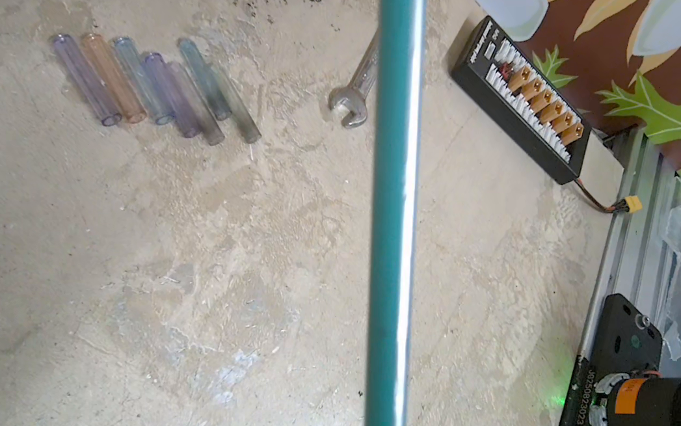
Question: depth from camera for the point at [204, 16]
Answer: 29.2 centimetres.

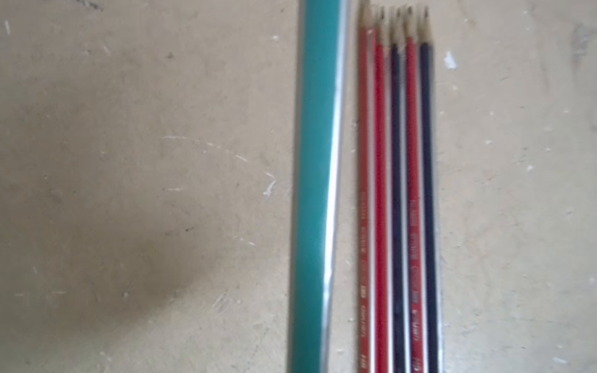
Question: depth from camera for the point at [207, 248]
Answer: 14.3 centimetres.

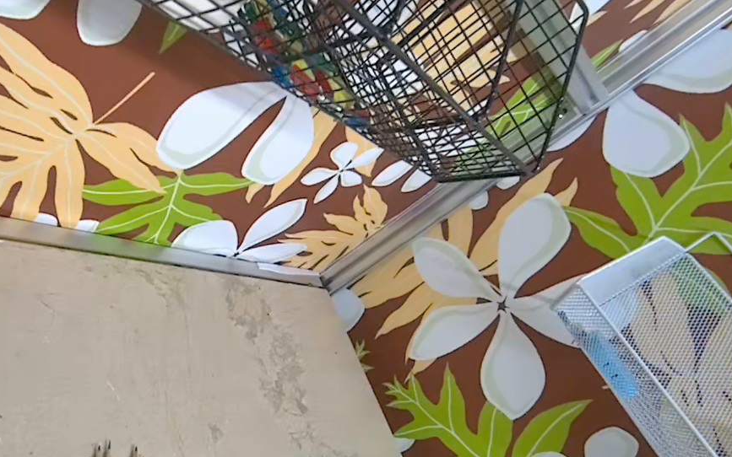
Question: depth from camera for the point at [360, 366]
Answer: 82.0 centimetres.

